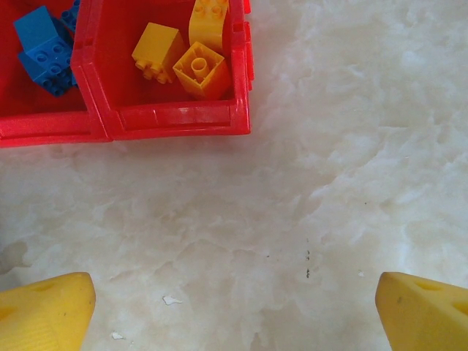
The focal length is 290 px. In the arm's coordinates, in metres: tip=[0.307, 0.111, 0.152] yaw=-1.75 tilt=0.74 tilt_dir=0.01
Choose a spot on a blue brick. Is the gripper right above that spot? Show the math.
Blue brick: at (46, 40)
Going straight down, the gripper lands at: (265, 271)
Offset right in the image: about -0.171 m
Offset up in the image: about 0.186 m
Image right, in the arm's axes = (cos(yaw), sin(yaw)) = (cos(-1.75), sin(-1.75)) = (-0.178, -0.984)
Image up, in the arm's axes = (-sin(yaw), cos(yaw)) = (0.984, -0.178)
Move = offset right * image right + offset up * image up = -0.171 * (-0.178, -0.984) + 0.186 * (0.984, -0.178) = (0.213, 0.135) m
New position = tip + move = (0.307, 0.111) + (0.213, 0.135) = (0.520, 0.246) m
Length of the move = sqrt(0.213^2 + 0.135^2) = 0.252 m
Lined up (within 0.02 m)? 0.252 >= 0.02, so no
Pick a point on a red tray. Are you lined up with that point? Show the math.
Red tray: at (134, 107)
Going straight down, the gripper lands at: (265, 271)
Offset right in the image: about -0.098 m
Offset up in the image: about 0.127 m
Image right, in the arm's axes = (cos(yaw), sin(yaw)) = (cos(-1.75), sin(-1.75)) = (-0.178, -0.984)
Image up, in the arm's axes = (-sin(yaw), cos(yaw)) = (0.984, -0.178)
Move = offset right * image right + offset up * image up = -0.098 * (-0.178, -0.984) + 0.127 * (0.984, -0.178) = (0.142, 0.074) m
New position = tip + move = (0.307, 0.111) + (0.142, 0.074) = (0.449, 0.185) m
Length of the move = sqrt(0.142^2 + 0.074^2) = 0.160 m
Lined up (within 0.02 m)? 0.160 >= 0.02, so no
